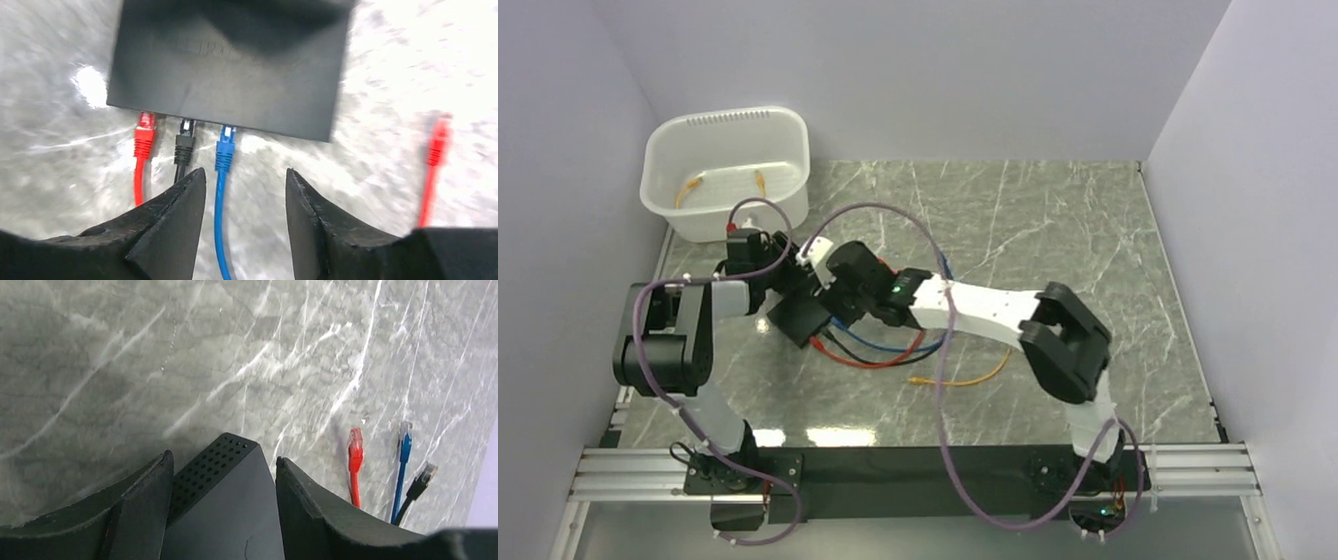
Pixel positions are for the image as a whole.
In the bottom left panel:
How far would the fingers have to move in a straight line to touch the switch at (222, 541)? Tell me briefly.
Answer:
The distance from the fingertips to the switch at (222, 541) is 3.9 centimeters.
